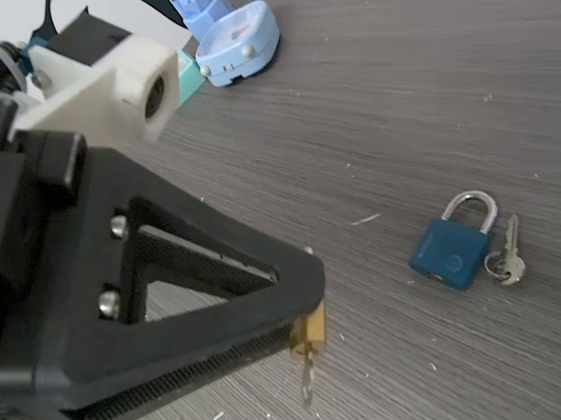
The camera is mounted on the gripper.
depth at the blue padlock located at (452,250) - 27.8 cm
true width of the blue padlock located at (452,250) - 3.7 cm
